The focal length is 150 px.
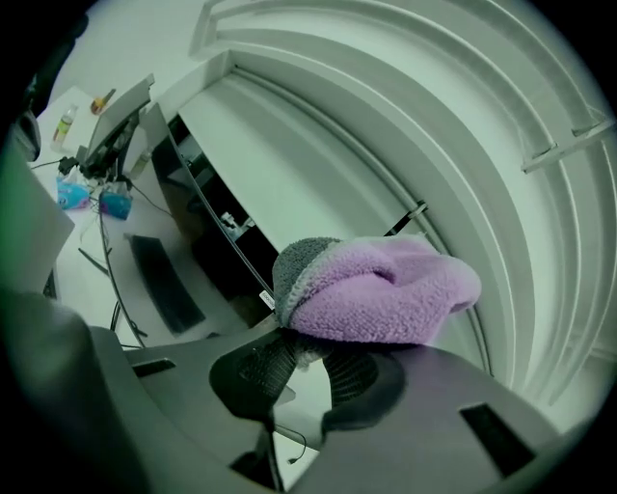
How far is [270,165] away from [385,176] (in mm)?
552

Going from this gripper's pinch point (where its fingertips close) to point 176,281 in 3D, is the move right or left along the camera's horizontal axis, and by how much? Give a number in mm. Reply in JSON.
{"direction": "left", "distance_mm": 207}

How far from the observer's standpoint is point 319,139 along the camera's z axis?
64.8 centimetres

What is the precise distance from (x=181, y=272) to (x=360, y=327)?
253 mm

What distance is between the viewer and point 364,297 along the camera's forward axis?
7.0 cm

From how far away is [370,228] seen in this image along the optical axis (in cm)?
62.2

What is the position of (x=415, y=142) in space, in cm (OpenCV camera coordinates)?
(40.1, -40.5, 41.5)

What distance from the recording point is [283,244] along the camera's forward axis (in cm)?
62.2

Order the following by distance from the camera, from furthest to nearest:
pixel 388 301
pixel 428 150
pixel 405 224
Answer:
pixel 405 224, pixel 428 150, pixel 388 301

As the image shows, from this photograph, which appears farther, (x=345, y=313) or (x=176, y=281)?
(x=176, y=281)

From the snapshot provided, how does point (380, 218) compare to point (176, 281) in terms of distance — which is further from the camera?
point (380, 218)

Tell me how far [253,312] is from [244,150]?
820 mm

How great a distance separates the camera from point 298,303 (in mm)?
77

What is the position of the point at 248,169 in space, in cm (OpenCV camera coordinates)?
(-31.4, -39.4, 64.5)

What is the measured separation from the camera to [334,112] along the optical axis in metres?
0.582

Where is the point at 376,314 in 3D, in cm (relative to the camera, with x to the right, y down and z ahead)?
(3.2, 3.2, 6.4)

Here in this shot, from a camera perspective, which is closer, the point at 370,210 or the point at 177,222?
the point at 177,222

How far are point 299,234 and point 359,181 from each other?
375mm

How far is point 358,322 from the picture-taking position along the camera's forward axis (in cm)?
6.5

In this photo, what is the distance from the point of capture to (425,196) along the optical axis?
1.770 ft

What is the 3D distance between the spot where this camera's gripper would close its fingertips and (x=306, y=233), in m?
0.530

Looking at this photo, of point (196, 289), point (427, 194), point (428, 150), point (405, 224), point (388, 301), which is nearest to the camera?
point (388, 301)

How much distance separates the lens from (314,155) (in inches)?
25.33

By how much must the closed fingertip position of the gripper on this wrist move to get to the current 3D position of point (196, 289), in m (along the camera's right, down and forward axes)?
(-0.163, 0.009, 0.073)

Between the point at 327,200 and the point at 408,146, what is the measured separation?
0.409 metres

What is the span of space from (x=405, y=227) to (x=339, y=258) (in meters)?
0.700

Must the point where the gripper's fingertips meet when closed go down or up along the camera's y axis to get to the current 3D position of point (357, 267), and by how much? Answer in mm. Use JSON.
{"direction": "up", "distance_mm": 42}
